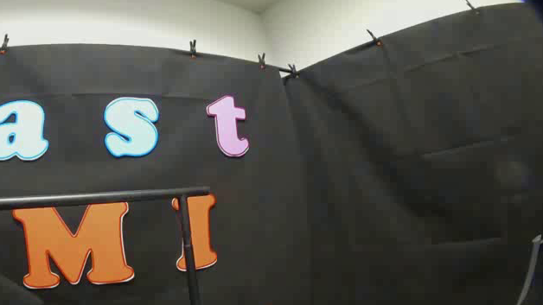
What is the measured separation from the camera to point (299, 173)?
136.7 cm

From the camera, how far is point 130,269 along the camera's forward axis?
0.736m

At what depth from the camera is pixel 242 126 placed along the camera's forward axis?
1216mm

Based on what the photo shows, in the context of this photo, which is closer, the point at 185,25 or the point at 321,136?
the point at 321,136

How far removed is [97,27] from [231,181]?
4.884ft

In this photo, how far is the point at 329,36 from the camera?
2.069 m

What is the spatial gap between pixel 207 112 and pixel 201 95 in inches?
3.68

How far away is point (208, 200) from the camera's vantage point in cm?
100.3

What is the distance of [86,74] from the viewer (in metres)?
0.832

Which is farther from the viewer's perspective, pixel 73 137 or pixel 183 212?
pixel 73 137

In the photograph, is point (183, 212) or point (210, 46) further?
point (210, 46)

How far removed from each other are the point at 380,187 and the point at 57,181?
1244 millimetres

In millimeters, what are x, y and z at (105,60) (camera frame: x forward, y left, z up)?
(897, 614, 447)

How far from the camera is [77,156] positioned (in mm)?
735

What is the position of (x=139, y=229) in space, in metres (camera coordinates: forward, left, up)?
(0.791, 0.422, -0.285)

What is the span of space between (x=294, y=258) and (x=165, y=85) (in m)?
1.030

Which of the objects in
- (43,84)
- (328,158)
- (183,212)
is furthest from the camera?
(328,158)

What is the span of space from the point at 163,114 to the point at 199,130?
15.8cm

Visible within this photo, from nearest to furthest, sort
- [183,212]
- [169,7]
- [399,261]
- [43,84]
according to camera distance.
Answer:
[183,212] < [43,84] < [399,261] < [169,7]

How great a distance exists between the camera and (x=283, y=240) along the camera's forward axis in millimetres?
1187

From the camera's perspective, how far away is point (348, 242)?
3.843 ft

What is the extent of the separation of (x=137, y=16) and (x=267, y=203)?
1.742 m

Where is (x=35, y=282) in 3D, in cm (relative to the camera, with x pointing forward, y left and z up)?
(51.5, 69.1, -44.9)
